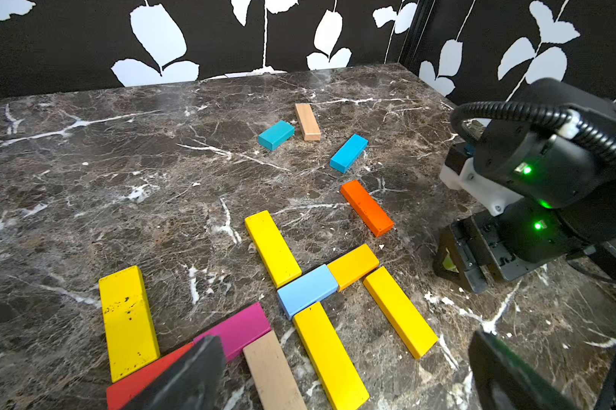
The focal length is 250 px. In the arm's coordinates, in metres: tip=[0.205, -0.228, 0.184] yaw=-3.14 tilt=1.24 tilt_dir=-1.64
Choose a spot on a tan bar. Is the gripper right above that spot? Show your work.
Tan bar: at (278, 384)
Going straight down, the gripper lands at: (301, 407)
Gap right in the picture ≈ -0.021 m
Gap up in the picture ≈ 0.015 m
Picture right, in the arm's axes = (cos(yaw), sin(yaw)) = (cos(-3.14), sin(-3.14)) = (-1.000, -0.002)
Picture up, in the arm's axes = (-sin(yaw), cos(yaw)) = (0.002, -1.000)
Move = gap right * picture right + gap up * picture up = -0.021 * (-1.000, -0.002) + 0.015 * (0.002, -1.000) = (0.021, -0.015) m
New position = tip + move = (0.205, -0.228) + (0.021, -0.015) = (0.226, -0.243) m
Length of the move = sqrt(0.021^2 + (-0.015)^2) = 0.026 m
Lined up (within 0.02 m)? 0.026 >= 0.02, so no
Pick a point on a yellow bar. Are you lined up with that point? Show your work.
Yellow bar: at (127, 321)
Going straight down, the gripper lands at: (301, 407)
Gap right in the picture ≈ -0.155 m
Gap up in the picture ≈ 0.052 m
Picture right, in the arm's axes = (cos(yaw), sin(yaw)) = (cos(-3.14), sin(-3.14)) = (-1.000, -0.002)
Picture up, in the arm's axes = (-sin(yaw), cos(yaw)) = (0.002, -1.000)
Move = gap right * picture right + gap up * picture up = -0.155 * (-1.000, -0.002) + 0.052 * (0.002, -1.000) = (0.155, -0.052) m
New position = tip + move = (0.205, -0.228) + (0.155, -0.052) = (0.360, -0.280) m
Length of the move = sqrt(0.155^2 + (-0.052)^2) = 0.163 m
Lined up (within 0.02 m)? 0.163 >= 0.02, so no
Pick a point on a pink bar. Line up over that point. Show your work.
Pink bar: at (237, 330)
Going straight down, the gripper lands at: (301, 407)
Gap right in the picture ≈ -0.064 m
Gap up in the picture ≈ 0.052 m
Picture right, in the arm's axes = (cos(yaw), sin(yaw)) = (cos(-3.14), sin(-3.14)) = (-1.000, -0.002)
Picture up, in the arm's axes = (-sin(yaw), cos(yaw)) = (0.002, -1.000)
Move = gap right * picture right + gap up * picture up = -0.064 * (-1.000, -0.002) + 0.052 * (0.002, -1.000) = (0.064, -0.052) m
New position = tip + move = (0.205, -0.228) + (0.064, -0.052) = (0.269, -0.280) m
Length of the move = sqrt(0.064^2 + (-0.052)^2) = 0.082 m
Already lined up (within 0.02 m)? 0.082 >= 0.02, so no
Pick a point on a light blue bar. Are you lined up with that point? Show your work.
Light blue bar: at (308, 290)
Going straight down, the gripper lands at: (301, 407)
Gap right in the picture ≈ -0.004 m
Gap up in the picture ≈ 0.093 m
Picture right, in the arm's axes = (cos(yaw), sin(yaw)) = (cos(-3.14), sin(-3.14)) = (-1.000, -0.002)
Picture up, in the arm's axes = (-sin(yaw), cos(yaw)) = (0.002, -1.000)
Move = gap right * picture right + gap up * picture up = -0.004 * (-1.000, -0.002) + 0.093 * (0.002, -1.000) = (0.004, -0.093) m
New position = tip + move = (0.205, -0.228) + (0.004, -0.093) = (0.209, -0.321) m
Length of the move = sqrt(0.004^2 + (-0.093)^2) = 0.093 m
Lined up (within 0.02 m)? 0.093 >= 0.02, so no
